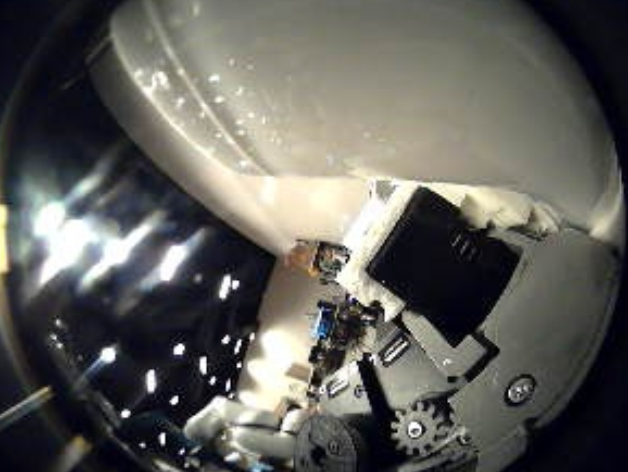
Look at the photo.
farther of the point at (233,349) and the point at (248,349) - The point at (248,349)
depth reading for the point at (198,242) - 3.19 m
closer one (the point at (216,275), the point at (331,309)) - The point at (216,275)
the point at (340,364) observed depth - 4.29 m
distance from camera to the point at (274,264) - 6.65 m
est. distance the point at (248,349) to the point at (216,275) - 3.61 m
